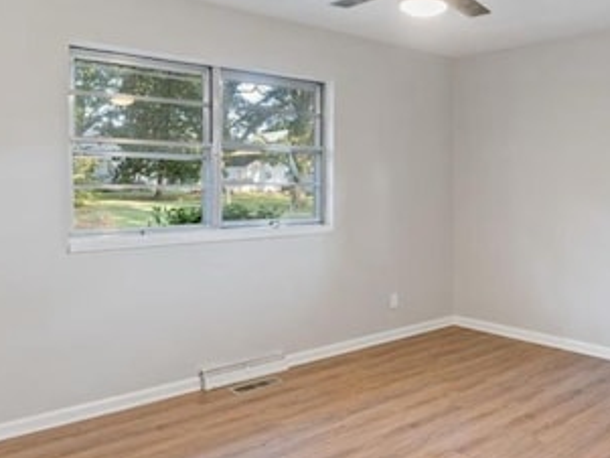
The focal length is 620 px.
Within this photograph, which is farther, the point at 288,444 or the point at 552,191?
the point at 552,191

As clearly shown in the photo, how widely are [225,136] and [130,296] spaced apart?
1222 mm

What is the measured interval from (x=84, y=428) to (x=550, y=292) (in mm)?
3434

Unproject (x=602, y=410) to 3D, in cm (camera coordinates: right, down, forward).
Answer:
(174, 106, 346)

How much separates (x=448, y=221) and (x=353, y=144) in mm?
1325

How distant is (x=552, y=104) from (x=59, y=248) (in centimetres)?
364

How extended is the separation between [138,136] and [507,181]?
2969 millimetres

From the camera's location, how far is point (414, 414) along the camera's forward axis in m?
3.56

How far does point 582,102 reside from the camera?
4531 millimetres

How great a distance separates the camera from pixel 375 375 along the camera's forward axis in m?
4.29

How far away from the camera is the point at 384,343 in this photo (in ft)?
16.7

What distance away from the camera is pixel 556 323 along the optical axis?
4.81m

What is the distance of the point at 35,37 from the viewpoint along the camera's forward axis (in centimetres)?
354

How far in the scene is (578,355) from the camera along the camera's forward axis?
4534 millimetres

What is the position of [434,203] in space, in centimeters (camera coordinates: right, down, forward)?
(118, -23, 548)

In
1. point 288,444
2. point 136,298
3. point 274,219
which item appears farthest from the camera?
point 274,219

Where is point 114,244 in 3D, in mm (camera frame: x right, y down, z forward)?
(-1080, 84, 3846)

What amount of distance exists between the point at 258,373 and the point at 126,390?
857 millimetres

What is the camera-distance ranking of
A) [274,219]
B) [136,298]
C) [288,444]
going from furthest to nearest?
[274,219] → [136,298] → [288,444]

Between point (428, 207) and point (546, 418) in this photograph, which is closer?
point (546, 418)

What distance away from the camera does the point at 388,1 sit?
3.88 metres

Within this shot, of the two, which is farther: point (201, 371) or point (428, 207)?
point (428, 207)

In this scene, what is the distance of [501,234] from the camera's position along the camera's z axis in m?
5.23
